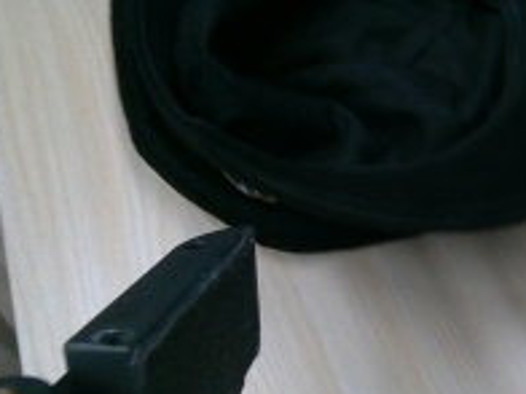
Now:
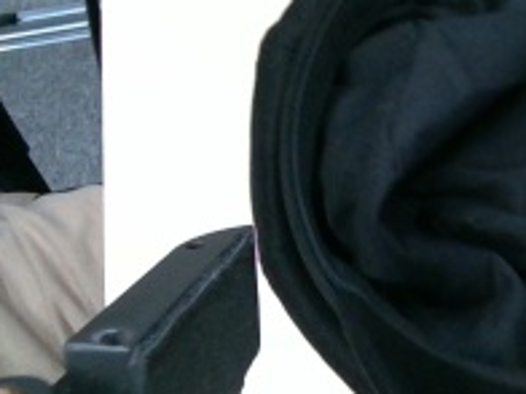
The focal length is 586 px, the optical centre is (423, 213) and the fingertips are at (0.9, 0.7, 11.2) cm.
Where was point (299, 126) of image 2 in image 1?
[145, 15]
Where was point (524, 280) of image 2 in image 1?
[362, 121]
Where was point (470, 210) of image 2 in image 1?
[306, 69]
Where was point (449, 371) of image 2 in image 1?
[315, 171]
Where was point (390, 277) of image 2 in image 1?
[236, 111]
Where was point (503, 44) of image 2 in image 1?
out of view
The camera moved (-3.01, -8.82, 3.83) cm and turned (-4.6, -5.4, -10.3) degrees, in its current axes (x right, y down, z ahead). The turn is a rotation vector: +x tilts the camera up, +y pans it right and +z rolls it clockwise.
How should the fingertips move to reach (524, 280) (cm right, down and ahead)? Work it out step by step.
Same point in image 1: (362, 121)
Lens distortion: small
Corrected for the turn = (362, 121) rotated by (4.6, 5.4, 10.3) degrees = (439, 68)
Disparity in y = 68 - 280 = -212 px
Pixels from centre = 68 - 213 = -145 px
Depth = (focal length * move down - pixels from centre * move ahead) / disparity = (586 * (-8.82) - (-145) * 3.83) / (-212) = (-5168.52 - (-555.35)) / (-212) = -4613.17 / (-212) = 21.8 cm
Right of the camera = (x - centre x) * depth / focal length = (524 - 423) * 21.8 / 586 = 3.8 cm
Down from the camera = (y - centre y) * depth / focal length = (280 - 213) * 21.8 / 586 = 2.5 cm
Offset = (right, down, depth) - fingertips = (3.8, 2.5, 21.8) - (0.9, 0.7, 11.2) = (2.9, 1.8, 10.6) cm
Would the fingertips close on that exact spot? no
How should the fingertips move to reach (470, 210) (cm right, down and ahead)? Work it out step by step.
Same point in image 1: (306, 69)
Lens distortion: small
Corrected for the turn = (306, 69) rotated by (4.6, 5.4, 10.3) degrees = (392, 6)
Disparity in y = 6 - 210 = -204 px
Pixels from centre = 6 - 213 = -207 px
Depth = (focal length * move down - pixels from centre * move ahead) / disparity = (586 * (-8.82) - (-207) * 3.83) / (-204) = (-5168.52 - (-792.81)) / (-204) = -4375.71 / (-204) = 21.4 cm
Right of the camera = (x - centre x) * depth / focal length = (470 - 423) * 21.4 / 586 = 1.7 cm
Down from the camera = (y - centre y) * depth / focal length = (210 - 213) * 21.4 / 586 = -0.1 cm
Offset = (right, down, depth) - fingertips = (1.7, -0.1, 21.4) - (0.9, 0.7, 11.2) = (0.8, -0.8, 10.2) cm
Would the fingertips close on that exact spot? no
